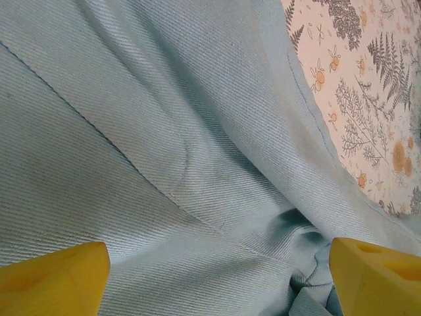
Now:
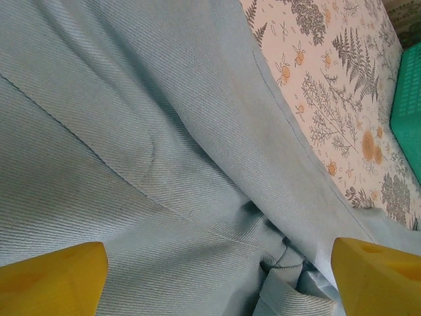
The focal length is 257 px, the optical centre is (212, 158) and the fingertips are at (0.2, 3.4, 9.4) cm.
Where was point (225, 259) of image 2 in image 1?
[255, 275]
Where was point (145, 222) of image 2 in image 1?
[176, 235]
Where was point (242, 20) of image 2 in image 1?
[281, 17]
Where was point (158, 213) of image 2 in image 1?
[190, 225]
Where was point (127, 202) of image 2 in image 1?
[160, 213]
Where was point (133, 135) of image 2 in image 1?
[166, 141]
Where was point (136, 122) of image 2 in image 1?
[170, 126]
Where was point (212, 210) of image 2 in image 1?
[244, 223]
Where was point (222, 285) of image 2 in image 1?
[251, 303]
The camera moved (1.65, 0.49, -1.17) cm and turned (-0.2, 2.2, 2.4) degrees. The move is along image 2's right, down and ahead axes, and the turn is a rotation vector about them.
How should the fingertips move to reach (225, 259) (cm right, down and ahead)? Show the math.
In image 1: (255, 275)
Lens distortion: small
Corrected for the turn = (255, 275) rotated by (0.2, -2.2, -2.4) degrees = (250, 272)
Shift in x = 250 − 225 = 25 px
Pixels from centre = 250 − 212 = 38 px
Depth = (focal length × move right − pixels from centre × move ahead) ÷ shift = (257 × 1.65 − 38 × (-1.17)) ÷ 25 = (424.05 − (-44.46)) ÷ 25 = 468.51 ÷ 25 = 18.7 cm
Right of the camera = (x − centre x) × depth ÷ focal length = (225 − 212) × 18.7 ÷ 257 = 0.9 cm
Down from the camera = (y − centre y) × depth ÷ focal length = (259 − 158) × 18.7 ÷ 257 = 7.3 cm
From the fingertips = (right, down, depth) − fingertips = (0.9, 7.3, 18.7) − (0.2, 3.4, 9.4) = (0.7, 3.9, 9.3) cm
Would closing now pinch that exact spot? no
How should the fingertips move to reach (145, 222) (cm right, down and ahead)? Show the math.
In image 1: (176, 235)
Lens distortion: small
Corrected for the turn = (176, 235) rotated by (0.2, -2.2, -2.4) degrees = (169, 236)
Shift in x = 169 − 145 = 24 px
Pixels from centre = 169 − 212 = -43 px
Depth = (focal length × move right − pixels from centre × move ahead) ÷ shift = (257 × 1.65 − (-43) × (-1.17)) ÷ 24 = (424.05 − 50.31) ÷ 24 = 373.74 ÷ 24 = 15.6 cm
Right of the camera = (x − centre x) × depth ÷ focal length = (145 − 212) × 15.6 ÷ 257 = -4.1 cm
Down from the camera = (y − centre y) × depth ÷ focal length = (222 − 158) × 15.6 ÷ 257 = 3.9 cm
From the fingertips = (right, down, depth) − fingertips = (-4.1, 3.9, 15.6) − (0.2, 3.4, 9.4) = (-4.3, 0.5, 6.2) cm
Would closing now pinch that exact spot? no
